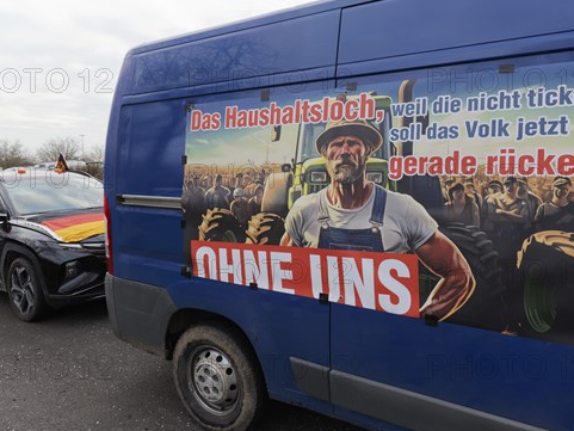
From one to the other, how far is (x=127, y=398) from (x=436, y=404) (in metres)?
2.50

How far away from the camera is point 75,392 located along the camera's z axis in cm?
366

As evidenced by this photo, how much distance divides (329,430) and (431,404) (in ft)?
3.88

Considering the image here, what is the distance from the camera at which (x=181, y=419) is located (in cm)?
321

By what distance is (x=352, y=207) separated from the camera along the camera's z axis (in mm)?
2170

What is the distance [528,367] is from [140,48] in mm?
3037

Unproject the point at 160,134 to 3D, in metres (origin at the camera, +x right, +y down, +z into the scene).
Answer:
(-0.83, -0.54, 2.96)

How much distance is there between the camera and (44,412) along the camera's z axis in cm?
336

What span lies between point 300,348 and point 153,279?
3.89ft

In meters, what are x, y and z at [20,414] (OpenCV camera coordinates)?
(-1.93, 1.45, 3.34)

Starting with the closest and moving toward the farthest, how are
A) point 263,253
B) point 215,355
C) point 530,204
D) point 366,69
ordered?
point 530,204, point 366,69, point 263,253, point 215,355

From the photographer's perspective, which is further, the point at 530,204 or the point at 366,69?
the point at 366,69

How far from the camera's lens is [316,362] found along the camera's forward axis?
241 centimetres

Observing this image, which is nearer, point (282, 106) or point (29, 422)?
point (282, 106)

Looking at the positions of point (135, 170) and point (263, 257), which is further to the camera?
point (135, 170)

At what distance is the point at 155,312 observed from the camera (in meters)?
3.09

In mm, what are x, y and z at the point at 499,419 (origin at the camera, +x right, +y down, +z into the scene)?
(904, 868, 1873)

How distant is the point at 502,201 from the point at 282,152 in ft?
3.69

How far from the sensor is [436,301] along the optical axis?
1.99 meters

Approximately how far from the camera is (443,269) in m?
1.96

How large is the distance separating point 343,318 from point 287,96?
3.93ft

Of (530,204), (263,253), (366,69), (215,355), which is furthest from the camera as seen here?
(215,355)

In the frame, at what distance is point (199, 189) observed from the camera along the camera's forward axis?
8.97 feet
